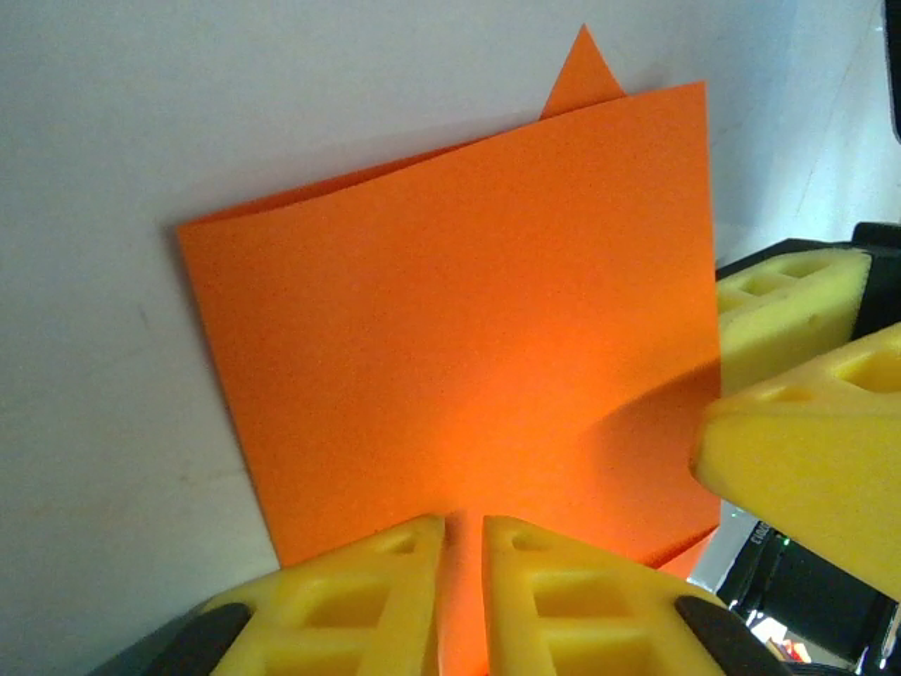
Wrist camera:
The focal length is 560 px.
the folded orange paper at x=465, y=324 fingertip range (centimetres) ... 3.9
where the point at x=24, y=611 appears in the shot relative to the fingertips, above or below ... below
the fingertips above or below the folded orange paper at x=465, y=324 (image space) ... below
